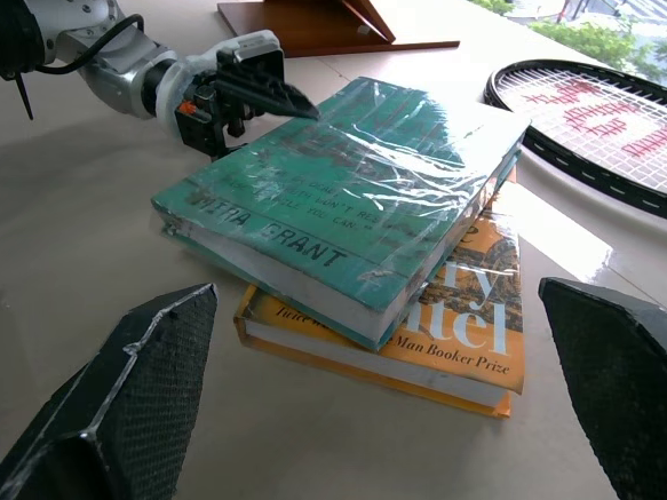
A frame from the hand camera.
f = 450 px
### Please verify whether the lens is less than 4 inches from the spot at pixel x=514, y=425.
No

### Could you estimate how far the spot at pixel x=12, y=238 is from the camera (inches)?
Approx. 12.0 inches

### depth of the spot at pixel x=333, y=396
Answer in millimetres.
Approx. 246 millimetres

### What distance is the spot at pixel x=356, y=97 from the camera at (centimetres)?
Approx. 38.1 centimetres

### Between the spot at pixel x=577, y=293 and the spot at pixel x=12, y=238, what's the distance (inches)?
Approx. 13.5 inches

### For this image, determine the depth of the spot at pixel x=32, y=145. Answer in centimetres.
Approx. 37.1 centimetres

